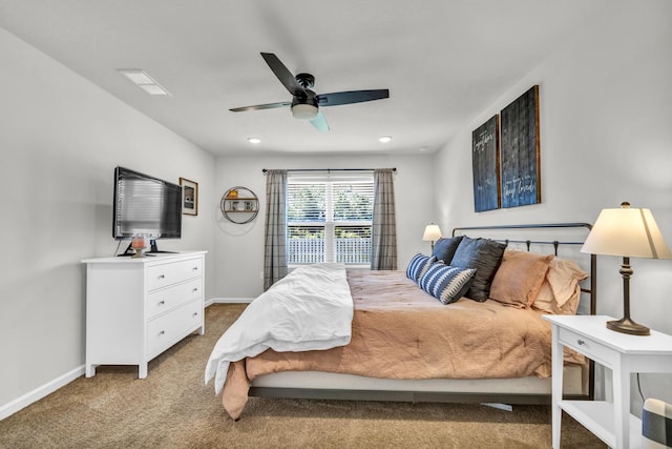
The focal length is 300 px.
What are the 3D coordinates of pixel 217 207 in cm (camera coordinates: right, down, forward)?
(-199, -28, 501)

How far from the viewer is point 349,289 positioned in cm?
248

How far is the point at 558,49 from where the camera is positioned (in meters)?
2.10

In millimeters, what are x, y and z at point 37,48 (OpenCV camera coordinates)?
(-2138, -1255, 2133)

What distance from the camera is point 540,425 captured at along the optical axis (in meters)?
1.80

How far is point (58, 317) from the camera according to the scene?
228cm

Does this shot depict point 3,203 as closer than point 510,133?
Yes

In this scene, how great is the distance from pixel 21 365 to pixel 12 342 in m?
0.18

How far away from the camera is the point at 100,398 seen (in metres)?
2.12

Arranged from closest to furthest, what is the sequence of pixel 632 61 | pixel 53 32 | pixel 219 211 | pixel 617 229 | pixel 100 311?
1. pixel 617 229
2. pixel 632 61
3. pixel 53 32
4. pixel 100 311
5. pixel 219 211

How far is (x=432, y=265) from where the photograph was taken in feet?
9.04

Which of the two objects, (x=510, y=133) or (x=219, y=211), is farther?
(x=219, y=211)

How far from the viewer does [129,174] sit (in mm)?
2615

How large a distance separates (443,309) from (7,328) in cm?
287

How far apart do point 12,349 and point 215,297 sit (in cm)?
302

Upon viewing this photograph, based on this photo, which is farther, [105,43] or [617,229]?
[105,43]

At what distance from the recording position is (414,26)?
1.88 meters

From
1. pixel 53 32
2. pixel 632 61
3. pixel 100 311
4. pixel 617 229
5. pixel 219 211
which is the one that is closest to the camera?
pixel 617 229

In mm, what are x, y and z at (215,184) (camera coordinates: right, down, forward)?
(-2028, -673, 5027)

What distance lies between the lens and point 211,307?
4.67 metres

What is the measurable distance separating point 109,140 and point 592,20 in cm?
385

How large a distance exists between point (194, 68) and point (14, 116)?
122 centimetres

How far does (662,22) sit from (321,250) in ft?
14.1
